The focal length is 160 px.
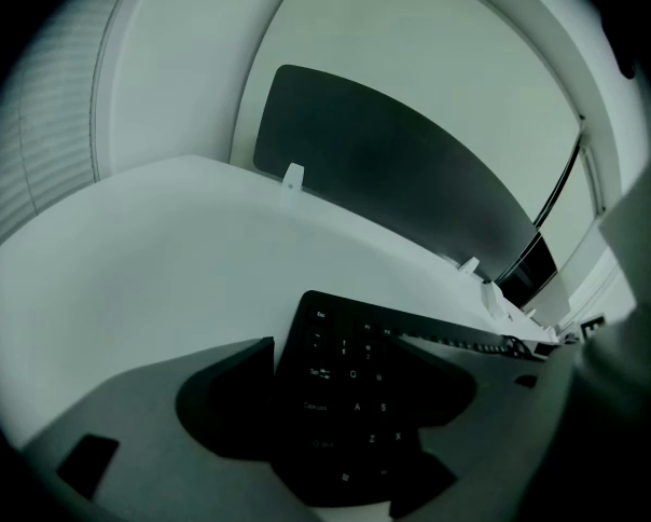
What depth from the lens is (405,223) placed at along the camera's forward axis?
353mm

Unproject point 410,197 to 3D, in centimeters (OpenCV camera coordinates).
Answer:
(18.6, -14.0, 32.0)

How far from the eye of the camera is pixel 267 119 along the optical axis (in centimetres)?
26.6

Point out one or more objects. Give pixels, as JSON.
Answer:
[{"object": "black keyboard", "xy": [346, 415]}]

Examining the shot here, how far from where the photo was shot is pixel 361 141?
10.81 inches

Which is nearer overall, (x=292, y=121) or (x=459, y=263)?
(x=292, y=121)

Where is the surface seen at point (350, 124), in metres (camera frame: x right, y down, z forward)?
(0.048, -0.268, 0.260)

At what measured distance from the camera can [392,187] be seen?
31.4 centimetres

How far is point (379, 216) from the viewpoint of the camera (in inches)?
13.91

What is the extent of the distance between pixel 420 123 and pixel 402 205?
0.589 ft

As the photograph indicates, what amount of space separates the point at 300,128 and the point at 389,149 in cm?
18.6

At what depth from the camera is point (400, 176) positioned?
0.300 m

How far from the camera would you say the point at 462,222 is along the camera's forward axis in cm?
32.6

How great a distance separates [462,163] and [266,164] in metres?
0.436

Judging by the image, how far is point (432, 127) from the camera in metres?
0.234

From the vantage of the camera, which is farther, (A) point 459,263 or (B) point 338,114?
(A) point 459,263

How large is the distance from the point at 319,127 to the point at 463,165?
0.322 m

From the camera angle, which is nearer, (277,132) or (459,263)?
(277,132)
